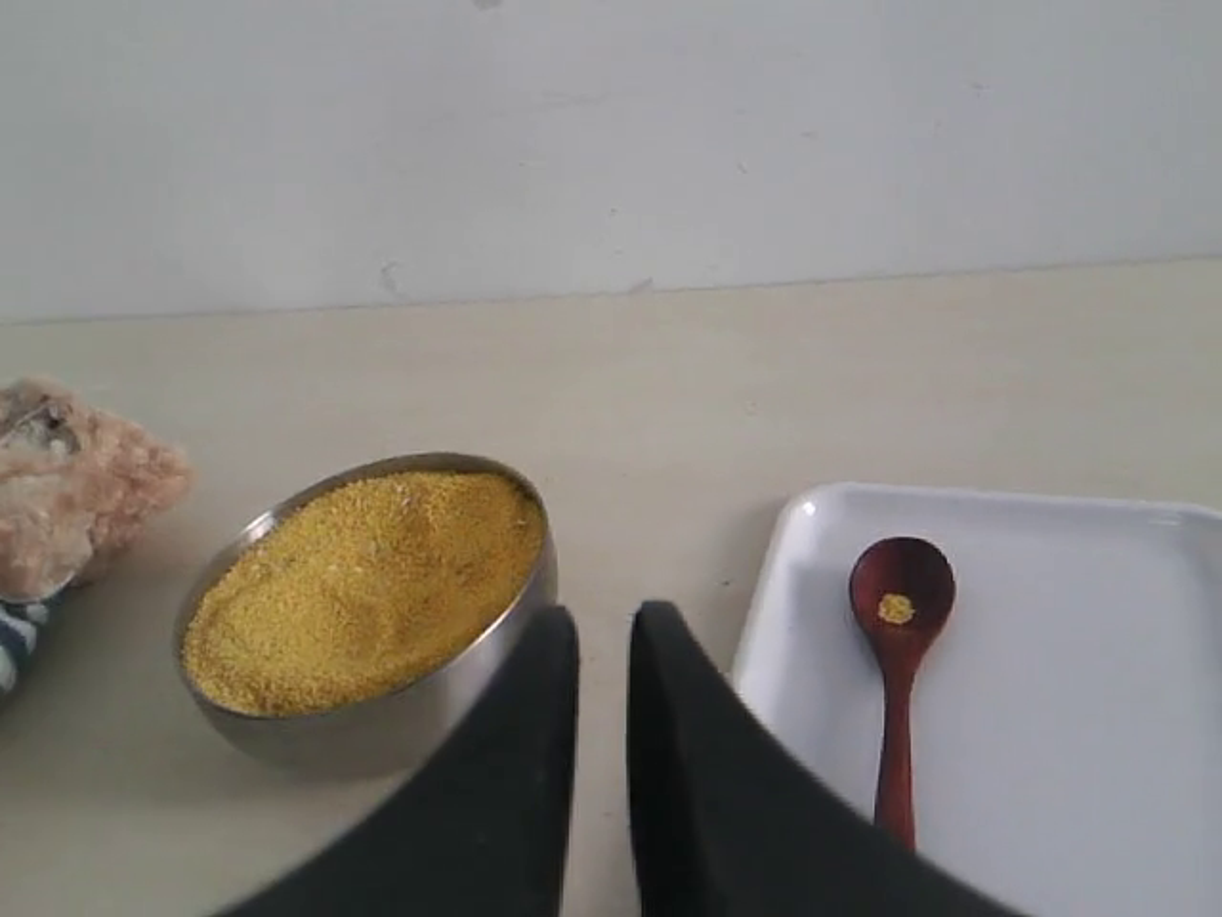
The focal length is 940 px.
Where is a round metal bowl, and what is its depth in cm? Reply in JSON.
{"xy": [384, 734], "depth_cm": 31.6}
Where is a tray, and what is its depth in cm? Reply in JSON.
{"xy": [1066, 702], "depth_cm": 34.8}
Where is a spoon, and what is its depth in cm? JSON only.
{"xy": [902, 583], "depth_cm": 39.9}
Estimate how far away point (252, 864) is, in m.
0.348
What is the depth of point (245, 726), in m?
0.320
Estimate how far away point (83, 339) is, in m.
0.837
